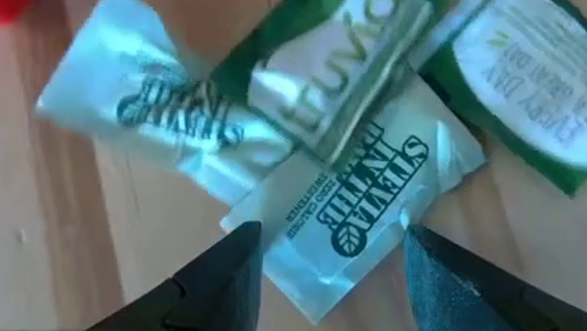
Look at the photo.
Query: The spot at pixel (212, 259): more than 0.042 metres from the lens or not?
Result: Yes.
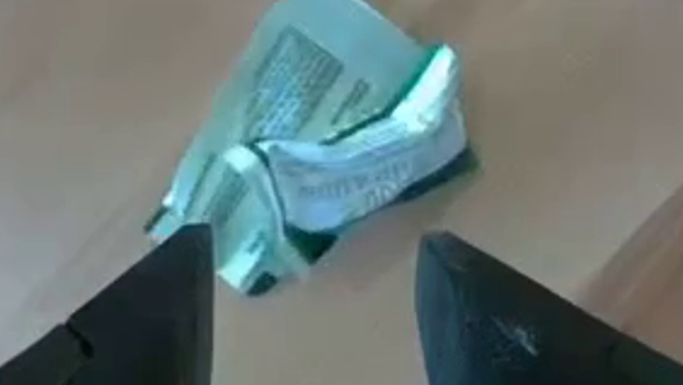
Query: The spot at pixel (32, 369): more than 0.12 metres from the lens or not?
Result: No.
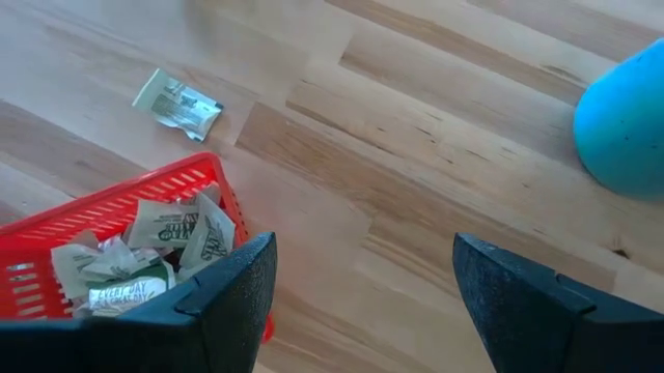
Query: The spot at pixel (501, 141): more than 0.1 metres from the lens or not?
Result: Yes.
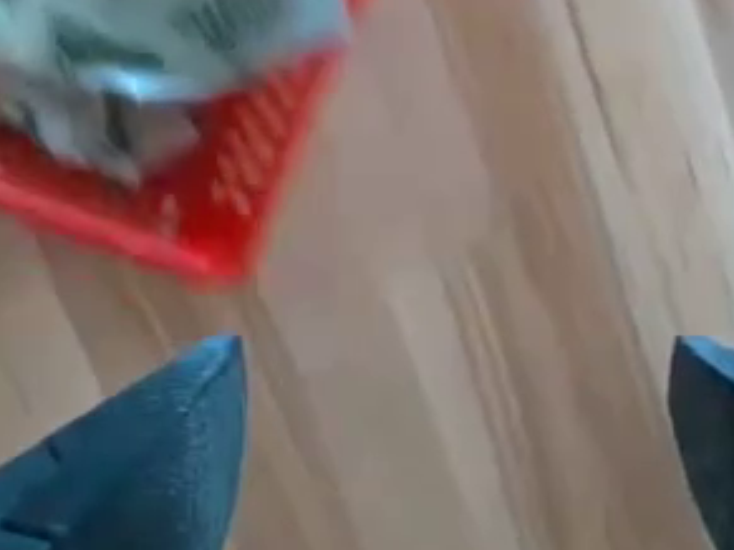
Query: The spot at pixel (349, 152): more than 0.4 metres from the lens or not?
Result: No.
